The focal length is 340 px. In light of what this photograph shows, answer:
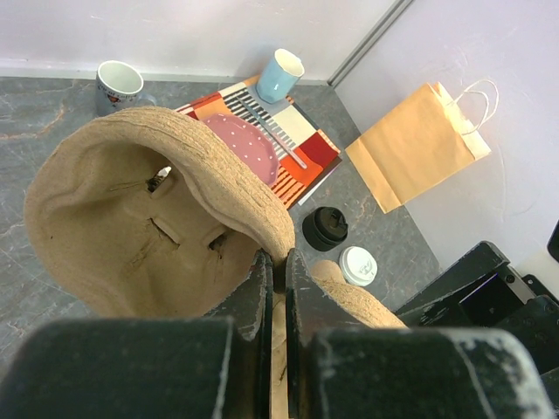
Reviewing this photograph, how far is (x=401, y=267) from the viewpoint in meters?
0.853

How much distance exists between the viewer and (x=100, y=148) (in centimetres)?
13.4

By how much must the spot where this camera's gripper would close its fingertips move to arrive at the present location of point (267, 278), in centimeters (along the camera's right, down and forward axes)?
(-0.3, 0.2, -4.3)

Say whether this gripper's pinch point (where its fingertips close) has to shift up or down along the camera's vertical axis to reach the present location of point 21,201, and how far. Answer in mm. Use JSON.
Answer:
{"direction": "up", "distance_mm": 32}

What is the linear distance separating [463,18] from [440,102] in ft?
0.819

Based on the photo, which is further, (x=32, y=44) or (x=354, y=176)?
(x=354, y=176)

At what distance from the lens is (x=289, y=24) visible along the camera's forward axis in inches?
31.32

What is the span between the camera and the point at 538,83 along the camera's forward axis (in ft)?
2.435

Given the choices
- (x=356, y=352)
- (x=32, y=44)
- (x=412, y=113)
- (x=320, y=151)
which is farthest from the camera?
(x=320, y=151)

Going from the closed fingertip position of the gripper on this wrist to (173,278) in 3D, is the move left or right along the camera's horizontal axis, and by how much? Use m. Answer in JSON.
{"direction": "left", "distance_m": 0.058}

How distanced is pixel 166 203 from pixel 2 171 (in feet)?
1.494

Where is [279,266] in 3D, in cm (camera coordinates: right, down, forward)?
(-0.2, 1.9, 11.6)

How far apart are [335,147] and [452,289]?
2.342 ft

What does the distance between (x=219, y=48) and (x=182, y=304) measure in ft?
2.343

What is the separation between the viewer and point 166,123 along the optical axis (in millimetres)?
128

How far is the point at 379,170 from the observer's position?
89.8cm

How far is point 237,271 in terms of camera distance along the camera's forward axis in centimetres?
17.3

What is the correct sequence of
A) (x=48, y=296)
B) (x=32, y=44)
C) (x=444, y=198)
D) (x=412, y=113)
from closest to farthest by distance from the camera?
(x=48, y=296), (x=32, y=44), (x=412, y=113), (x=444, y=198)

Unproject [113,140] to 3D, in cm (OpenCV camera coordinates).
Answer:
(-6.4, -2.7, 12.8)

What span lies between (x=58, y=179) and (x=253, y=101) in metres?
0.741

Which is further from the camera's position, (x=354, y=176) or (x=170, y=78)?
(x=354, y=176)

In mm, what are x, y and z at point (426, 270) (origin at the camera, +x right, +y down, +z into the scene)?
(377, 158, 904)

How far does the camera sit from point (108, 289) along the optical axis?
0.168 m

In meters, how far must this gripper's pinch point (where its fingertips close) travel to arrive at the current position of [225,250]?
0.042

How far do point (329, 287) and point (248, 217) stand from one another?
57 millimetres

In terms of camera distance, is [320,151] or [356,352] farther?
[320,151]

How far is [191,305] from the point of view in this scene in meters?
0.180
